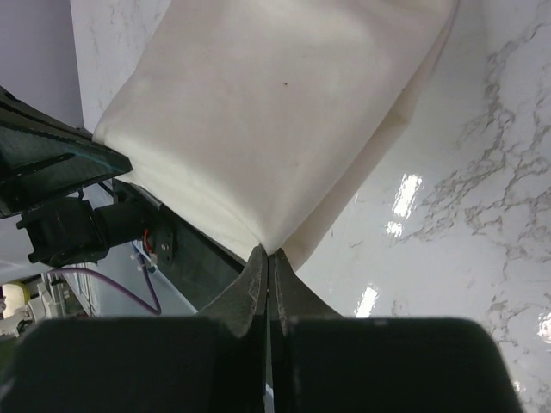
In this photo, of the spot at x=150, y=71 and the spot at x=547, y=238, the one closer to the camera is the spot at x=547, y=238.
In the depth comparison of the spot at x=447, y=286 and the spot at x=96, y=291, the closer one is the spot at x=447, y=286.
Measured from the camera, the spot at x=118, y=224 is 19 in away.
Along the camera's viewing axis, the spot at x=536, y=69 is 6 in out.
